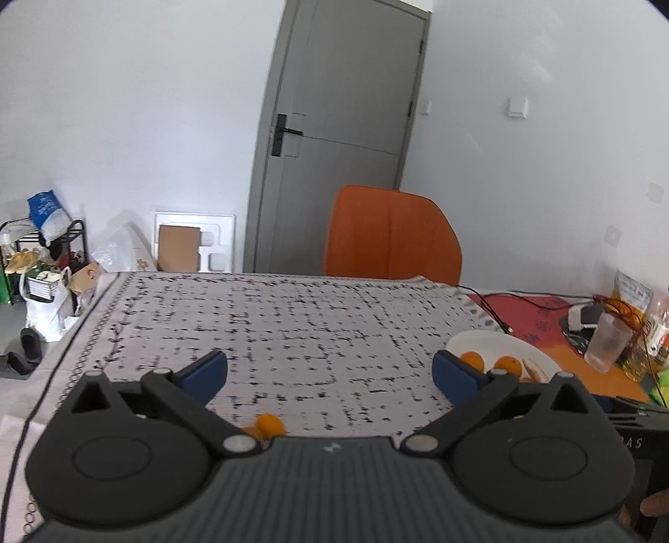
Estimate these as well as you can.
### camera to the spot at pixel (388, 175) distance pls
About 6.0 feet from the camera.

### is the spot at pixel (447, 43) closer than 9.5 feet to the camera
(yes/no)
yes

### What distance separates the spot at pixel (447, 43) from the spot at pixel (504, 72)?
The distance is about 1.8 feet.

